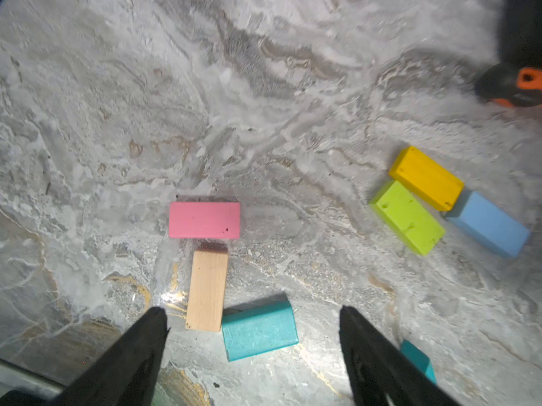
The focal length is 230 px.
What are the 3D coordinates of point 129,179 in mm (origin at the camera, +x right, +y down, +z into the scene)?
(-133, -21, 203)

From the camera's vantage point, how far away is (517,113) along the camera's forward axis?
25.5 centimetres

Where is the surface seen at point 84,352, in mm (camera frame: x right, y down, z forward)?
(-163, 122, 191)

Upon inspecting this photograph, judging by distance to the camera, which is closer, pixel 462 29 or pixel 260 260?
pixel 260 260

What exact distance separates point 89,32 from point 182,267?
237 millimetres

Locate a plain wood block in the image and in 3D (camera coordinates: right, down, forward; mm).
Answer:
[208,290], at (-54, 69, 193)

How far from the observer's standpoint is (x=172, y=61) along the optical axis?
0.214m

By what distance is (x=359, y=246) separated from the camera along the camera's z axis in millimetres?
226

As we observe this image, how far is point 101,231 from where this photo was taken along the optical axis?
0.198 metres

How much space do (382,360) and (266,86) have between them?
0.219 metres

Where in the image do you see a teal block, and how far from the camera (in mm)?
[258,332], 199 mm

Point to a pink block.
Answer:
(204,220)

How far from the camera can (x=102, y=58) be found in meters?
0.206

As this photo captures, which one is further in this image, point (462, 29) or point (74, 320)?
point (462, 29)

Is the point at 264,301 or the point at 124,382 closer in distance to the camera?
the point at 124,382

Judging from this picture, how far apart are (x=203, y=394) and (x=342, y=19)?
1.204 ft

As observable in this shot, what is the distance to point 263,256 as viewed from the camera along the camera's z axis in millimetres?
215

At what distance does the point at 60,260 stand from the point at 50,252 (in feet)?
0.038

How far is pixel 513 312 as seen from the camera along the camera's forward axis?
240mm

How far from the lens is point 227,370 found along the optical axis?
0.675 feet
